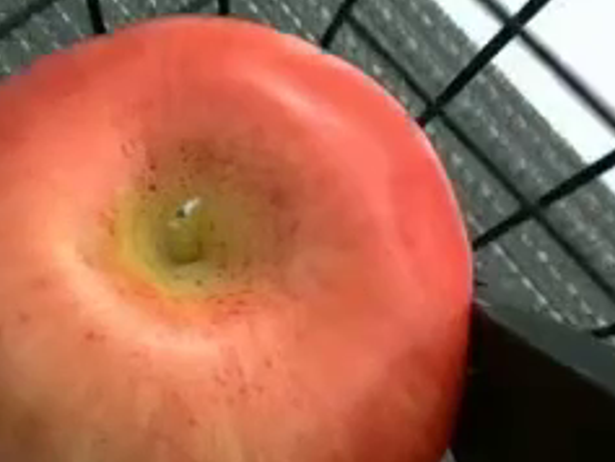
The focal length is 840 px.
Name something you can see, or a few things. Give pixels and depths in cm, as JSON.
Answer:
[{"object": "apple", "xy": [177, 317], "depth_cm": 8.4}]

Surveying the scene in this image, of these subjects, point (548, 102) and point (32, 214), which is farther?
point (548, 102)

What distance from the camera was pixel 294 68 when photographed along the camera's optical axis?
0.094 metres

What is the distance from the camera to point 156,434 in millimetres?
79

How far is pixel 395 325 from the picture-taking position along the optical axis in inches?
3.54

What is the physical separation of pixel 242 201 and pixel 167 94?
1.4cm

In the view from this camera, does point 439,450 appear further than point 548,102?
No

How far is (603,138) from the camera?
238 mm

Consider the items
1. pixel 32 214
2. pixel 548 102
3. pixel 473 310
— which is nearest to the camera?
pixel 32 214

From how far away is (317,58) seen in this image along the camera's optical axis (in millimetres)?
97

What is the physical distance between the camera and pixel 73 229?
0.083m

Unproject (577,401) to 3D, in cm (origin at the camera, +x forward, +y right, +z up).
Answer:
(8.6, 2.4, -1.5)

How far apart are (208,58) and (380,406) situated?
1.58 inches

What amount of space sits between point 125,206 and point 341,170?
0.023m

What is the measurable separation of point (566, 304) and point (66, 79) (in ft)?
0.543

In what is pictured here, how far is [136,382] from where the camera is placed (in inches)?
3.14

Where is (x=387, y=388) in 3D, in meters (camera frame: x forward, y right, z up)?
(0.089, 0.007, -0.015)

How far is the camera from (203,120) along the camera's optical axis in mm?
89
